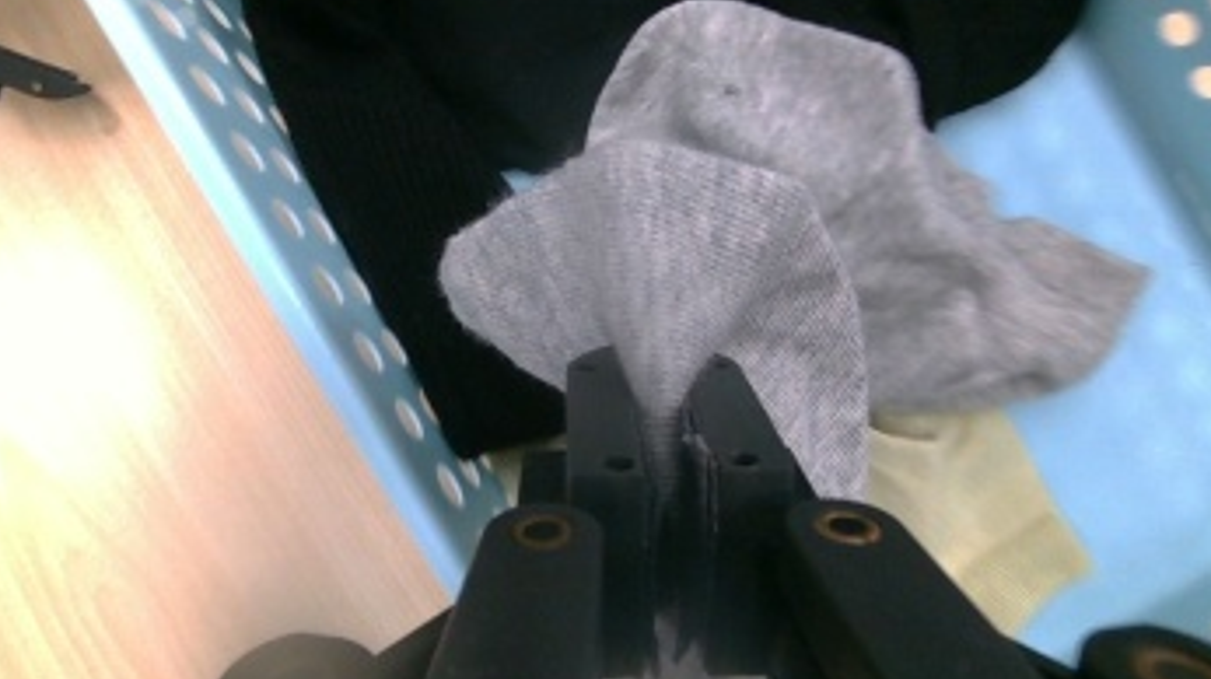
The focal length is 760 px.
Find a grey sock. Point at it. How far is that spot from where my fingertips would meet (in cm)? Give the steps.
Where the fingertips would meet: pixel (640, 407), depth ≈ 11.2 cm
Grey sock: pixel (995, 302), depth ≈ 17.8 cm
Forward = object depth - fingertip depth = 17.8 - 11.2 = 6.6 cm
Right of the fingertips ≈ 8.9 cm
Down from the fingertips ≈ -2.1 cm
Straight-line distance = √(forward² + right² + down²) = √(6.6² + 8.9² + (-2.1)²) = 11.3 cm
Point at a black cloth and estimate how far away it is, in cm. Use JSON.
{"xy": [439, 47], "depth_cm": 20.1}
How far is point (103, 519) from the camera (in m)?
0.223
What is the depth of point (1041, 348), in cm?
17.8
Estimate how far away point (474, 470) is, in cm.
16.3
